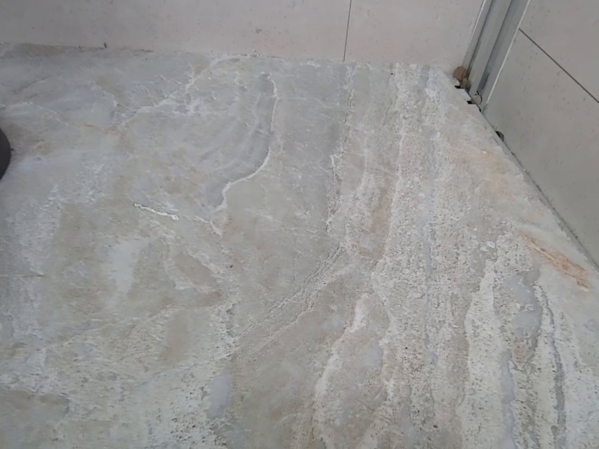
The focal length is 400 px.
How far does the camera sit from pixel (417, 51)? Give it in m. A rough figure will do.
I'd estimate 0.45 metres.
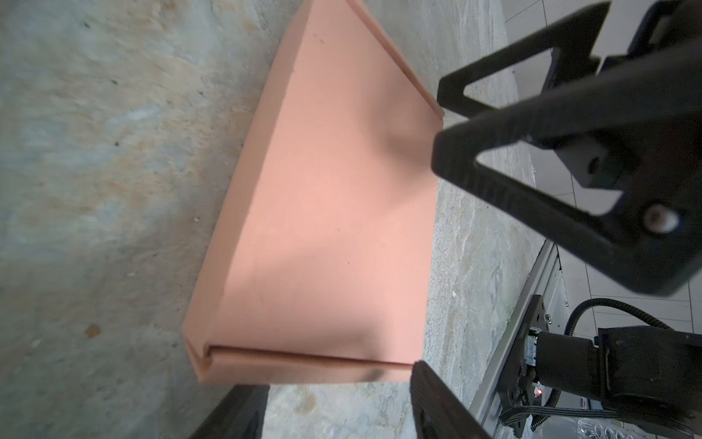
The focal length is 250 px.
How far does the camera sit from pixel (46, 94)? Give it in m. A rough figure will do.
I'd estimate 0.08 metres.
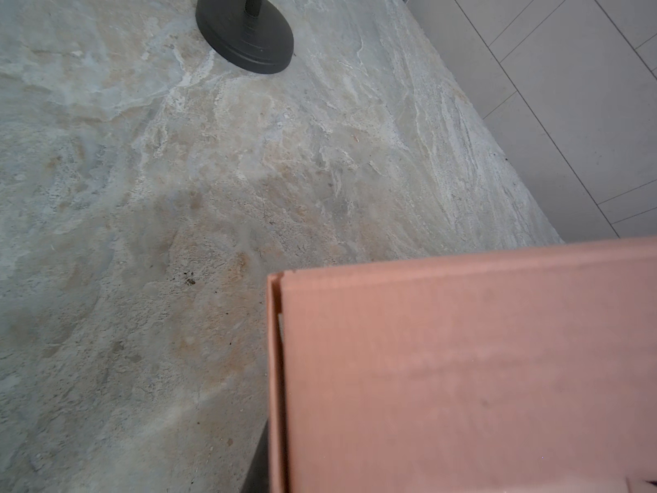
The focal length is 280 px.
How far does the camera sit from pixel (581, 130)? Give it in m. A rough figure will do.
I'd estimate 0.54 metres.
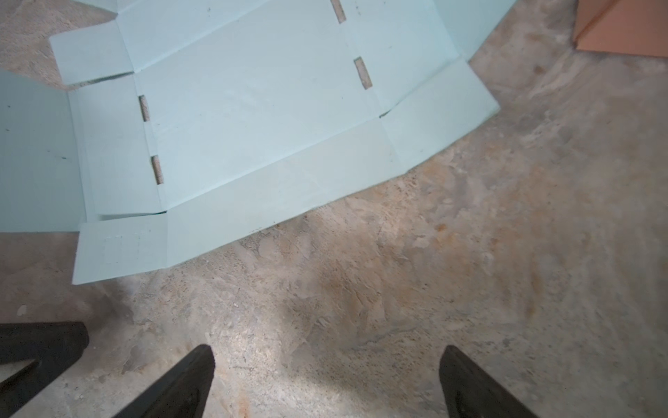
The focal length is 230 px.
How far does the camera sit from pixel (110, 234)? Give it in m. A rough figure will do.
I'd estimate 0.14 metres.
